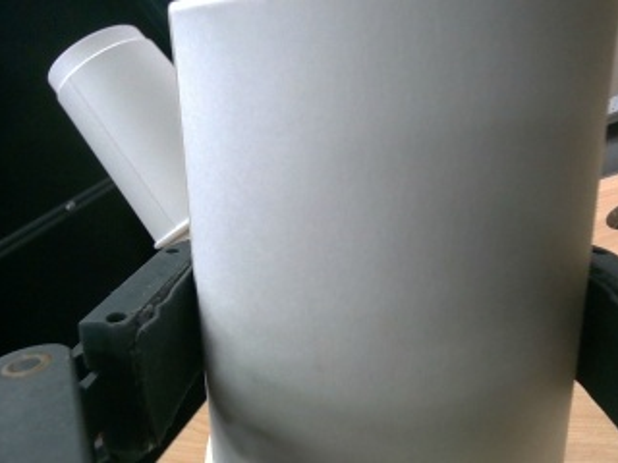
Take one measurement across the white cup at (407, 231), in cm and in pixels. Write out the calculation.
Physical span ≈ 6.6 cm
Edge pixels: (192, 231), (589, 231)
Span in the image = 589 − 192 = 397 px
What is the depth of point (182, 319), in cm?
7.7
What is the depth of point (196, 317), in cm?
8.2
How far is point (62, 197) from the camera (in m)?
1.289
